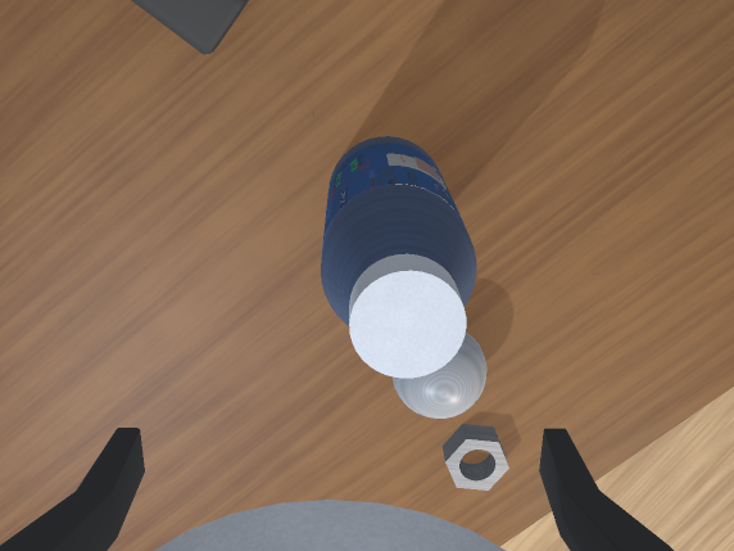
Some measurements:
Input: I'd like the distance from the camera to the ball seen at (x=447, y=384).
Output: 0.319 metres
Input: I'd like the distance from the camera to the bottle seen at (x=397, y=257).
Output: 0.211 metres
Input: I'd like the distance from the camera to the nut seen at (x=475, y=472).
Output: 0.372 metres
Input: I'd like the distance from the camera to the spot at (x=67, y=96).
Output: 0.317 metres
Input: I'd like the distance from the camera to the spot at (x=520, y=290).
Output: 0.349 metres
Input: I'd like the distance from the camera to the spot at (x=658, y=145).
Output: 0.328 metres
